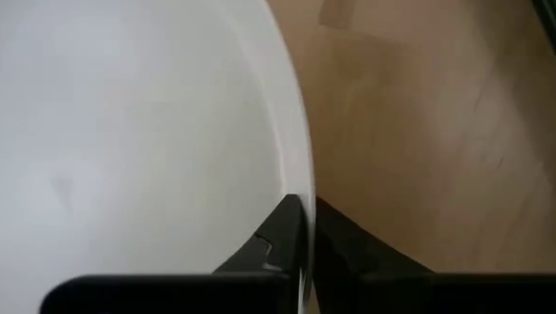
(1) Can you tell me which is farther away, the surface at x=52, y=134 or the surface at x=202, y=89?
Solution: surface at x=52, y=134
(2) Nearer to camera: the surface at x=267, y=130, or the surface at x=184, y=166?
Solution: surface at x=267, y=130
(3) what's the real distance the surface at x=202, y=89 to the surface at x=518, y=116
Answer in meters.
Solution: 0.128
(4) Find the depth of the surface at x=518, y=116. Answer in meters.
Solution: 0.111
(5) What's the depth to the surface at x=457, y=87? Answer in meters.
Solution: 0.118
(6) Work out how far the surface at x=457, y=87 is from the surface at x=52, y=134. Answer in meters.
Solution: 0.202
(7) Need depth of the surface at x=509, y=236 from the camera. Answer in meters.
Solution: 0.113
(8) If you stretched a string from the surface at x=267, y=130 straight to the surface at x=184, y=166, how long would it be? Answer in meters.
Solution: 0.048
